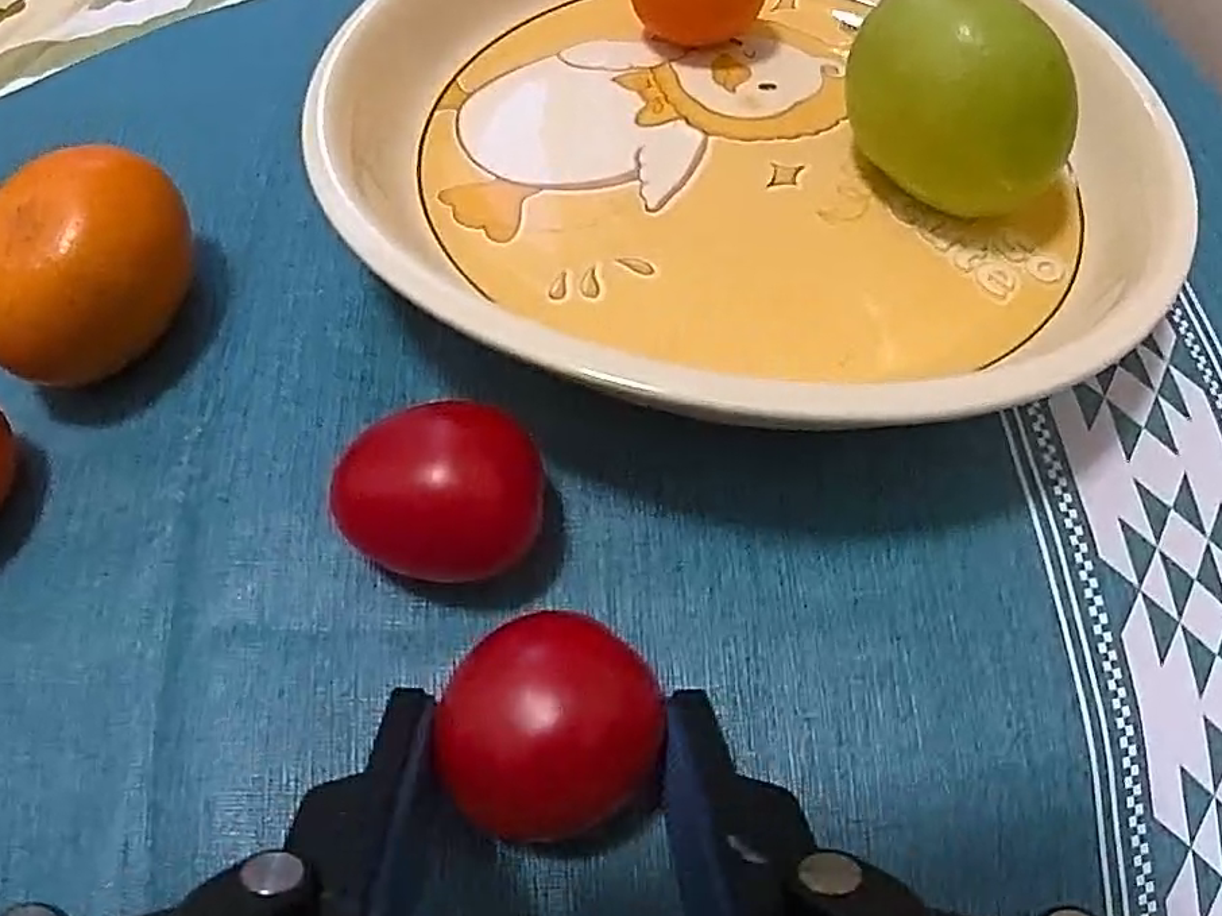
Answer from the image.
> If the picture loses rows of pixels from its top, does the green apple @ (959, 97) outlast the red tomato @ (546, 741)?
no
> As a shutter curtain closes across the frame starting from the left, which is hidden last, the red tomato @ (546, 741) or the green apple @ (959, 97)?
the green apple
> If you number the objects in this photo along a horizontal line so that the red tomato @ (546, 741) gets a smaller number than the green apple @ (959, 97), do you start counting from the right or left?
left
